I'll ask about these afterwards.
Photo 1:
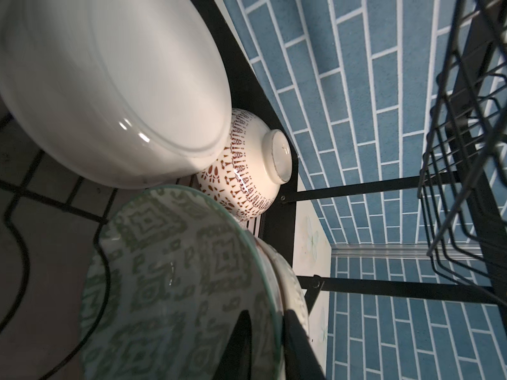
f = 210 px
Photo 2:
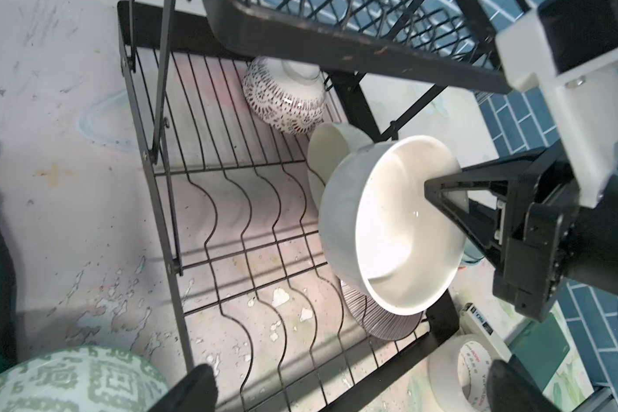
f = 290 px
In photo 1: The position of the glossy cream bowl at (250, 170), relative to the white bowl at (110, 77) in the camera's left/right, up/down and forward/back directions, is 0.05 metres to the right, 0.02 metres down and 0.10 metres forward.
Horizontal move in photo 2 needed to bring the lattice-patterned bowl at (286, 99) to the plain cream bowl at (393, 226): right.
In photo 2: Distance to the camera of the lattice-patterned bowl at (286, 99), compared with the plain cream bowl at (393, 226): farther.
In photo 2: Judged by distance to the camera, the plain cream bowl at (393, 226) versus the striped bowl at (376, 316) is closer.
